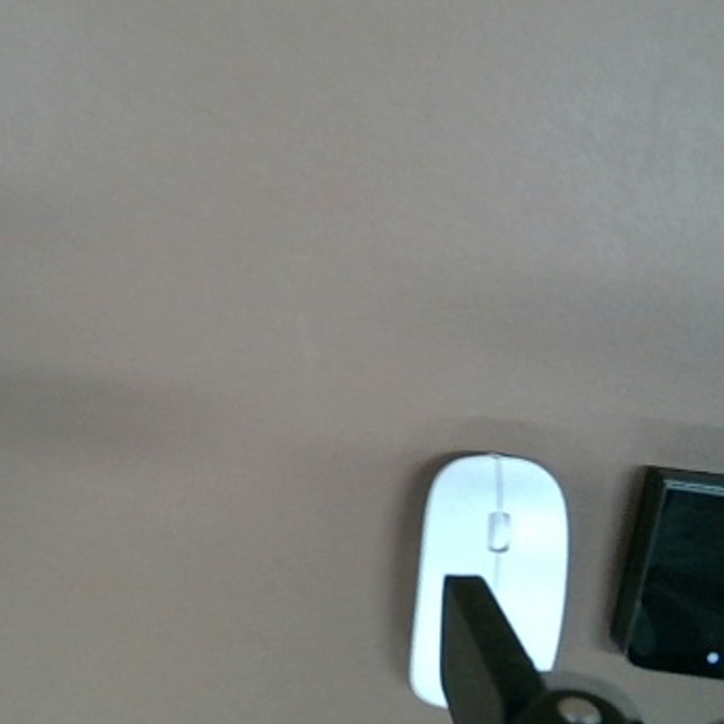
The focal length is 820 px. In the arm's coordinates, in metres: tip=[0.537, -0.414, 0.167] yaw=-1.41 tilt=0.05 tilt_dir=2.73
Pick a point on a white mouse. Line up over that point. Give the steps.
White mouse: at (495, 518)
Going straight down, the gripper lands at: (240, 408)
Error right in the image ~ 0.099 m
Error up in the image ~ -0.040 m
Image right, in the arm's axes = (cos(yaw), sin(yaw)) = (cos(-1.41), sin(-1.41)) = (0.160, -0.987)
Image up, in the arm's axes = (-sin(yaw), cos(yaw)) = (0.987, 0.160)
Move = error right * image right + error up * image up = 0.099 * (0.160, -0.987) + (-0.040) * (0.987, 0.160) = (-0.024, -0.104) m
Goal = tip + move = (0.537, -0.414) + (-0.024, -0.104) = (0.513, -0.518) m
Length of the move = sqrt((-0.024)**2 + (-0.104)**2) = 0.107 m
Lined up before the move (within 0.02 m)? 0.107 >= 0.02, so no
